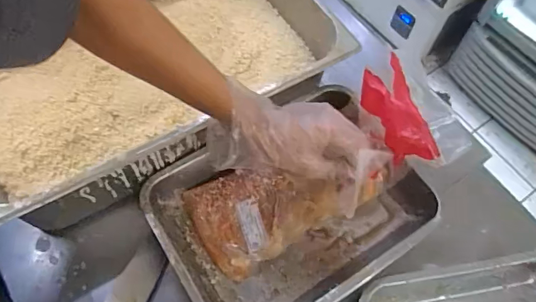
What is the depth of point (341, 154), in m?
0.557
